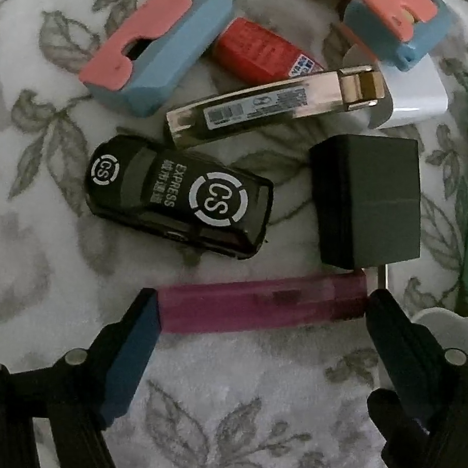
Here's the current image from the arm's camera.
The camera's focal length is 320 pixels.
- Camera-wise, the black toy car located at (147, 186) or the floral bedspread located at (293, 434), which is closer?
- The black toy car.
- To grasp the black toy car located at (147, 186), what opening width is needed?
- About 0.030 m.
